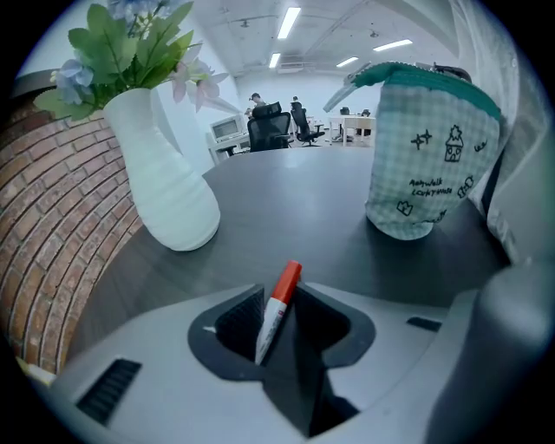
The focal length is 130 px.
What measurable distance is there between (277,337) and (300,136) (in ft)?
10.58

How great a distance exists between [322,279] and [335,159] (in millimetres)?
340

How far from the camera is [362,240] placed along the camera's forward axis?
0.14 metres

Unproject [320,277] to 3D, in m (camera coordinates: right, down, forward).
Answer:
(0.040, 0.055, 0.117)

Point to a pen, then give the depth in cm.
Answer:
[270,323], 9.8 cm

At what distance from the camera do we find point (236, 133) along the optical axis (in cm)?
151.2

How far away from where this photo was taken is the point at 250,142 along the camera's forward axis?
54.44 inches

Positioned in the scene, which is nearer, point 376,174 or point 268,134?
point 376,174

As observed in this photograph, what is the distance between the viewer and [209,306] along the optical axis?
6.5 centimetres

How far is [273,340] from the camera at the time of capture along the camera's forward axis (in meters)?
0.08

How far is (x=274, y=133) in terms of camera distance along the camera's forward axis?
50.38 inches

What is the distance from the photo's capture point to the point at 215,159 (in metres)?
1.52

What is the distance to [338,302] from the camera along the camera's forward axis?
71mm

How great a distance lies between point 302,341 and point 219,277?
0.342 feet

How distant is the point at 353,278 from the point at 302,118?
3.14 m

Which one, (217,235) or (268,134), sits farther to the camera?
(268,134)

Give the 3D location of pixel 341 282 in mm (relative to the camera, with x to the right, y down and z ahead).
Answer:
(59, 57, 109)

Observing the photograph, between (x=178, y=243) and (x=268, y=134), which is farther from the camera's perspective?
(x=268, y=134)
